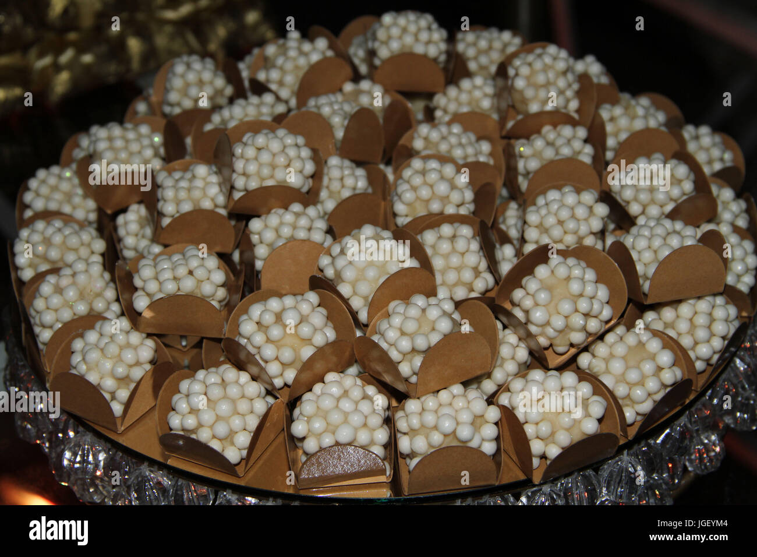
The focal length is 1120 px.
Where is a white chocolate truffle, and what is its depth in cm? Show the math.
Position in the image: (553, 411)
Opposite edges: (502, 392), (598, 426)
Apparent size = sqrt((598 - 502)^2 + (426 - 392)^2) = 102 px
True size ≈ 3.1 cm
Depth = focal length * true size / apparent size = 1120 * 3.1 / 102 = 34.0 cm
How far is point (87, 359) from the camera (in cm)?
35.0
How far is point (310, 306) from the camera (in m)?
0.352
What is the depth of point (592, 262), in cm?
36.5
